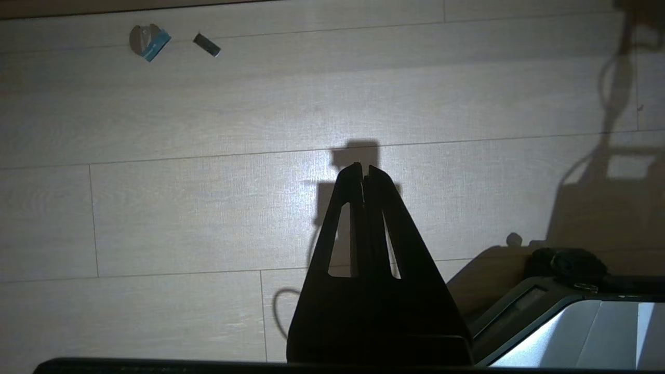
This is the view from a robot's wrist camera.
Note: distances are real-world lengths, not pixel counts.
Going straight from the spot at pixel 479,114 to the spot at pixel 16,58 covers 79.1 cm.
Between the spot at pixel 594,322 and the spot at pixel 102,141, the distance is 72.6 cm.
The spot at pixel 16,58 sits 58.0 cm from the camera.
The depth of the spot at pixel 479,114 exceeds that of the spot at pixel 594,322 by 24.0 cm.
